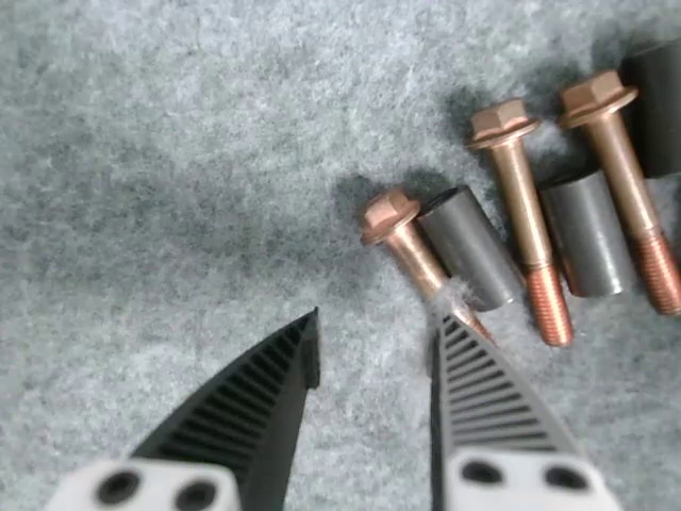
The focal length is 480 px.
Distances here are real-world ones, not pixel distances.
Operator: Based on this photo, what's the distance between the point at <488, 437> and the point at <239, 199>?
Robot: My estimate is 9.5 cm.
Operator: Identify the one closer to the camera: the point at <448, 357> or the point at <228, 274>.
Robot: It looks like the point at <448, 357> is nearer.
Operator: How far from the camera would you say the point at <196, 203> is?
Robot: The point at <196, 203> sits about 14.4 cm away.
Operator: is the point at <239, 199> further away than 6 cm from cam
Yes or no?
Robot: yes
Operator: Depth reading at the point at <129, 167>?
Robot: About 14.2 cm.
Operator: how far away is the point at <488, 437> from the camera in this shot
Robot: 8.4 cm from the camera.
Operator: Distance of the point at <510, 184> from the lens?
Robot: Somewhere near 13.1 cm.
Operator: how far apart the point at <129, 167> and the point at <510, 184>
Robot: ~10.9 cm
